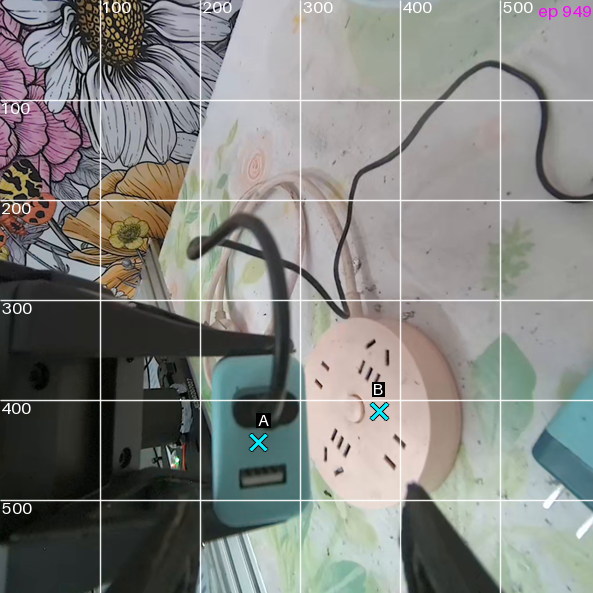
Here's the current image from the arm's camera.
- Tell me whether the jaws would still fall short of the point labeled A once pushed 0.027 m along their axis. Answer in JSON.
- {"answer": false}
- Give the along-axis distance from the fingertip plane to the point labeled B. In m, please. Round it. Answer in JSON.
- {"answer_m": 0.10}
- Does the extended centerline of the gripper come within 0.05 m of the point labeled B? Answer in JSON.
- {"answer": false}
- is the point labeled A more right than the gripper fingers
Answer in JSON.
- {"answer": false}
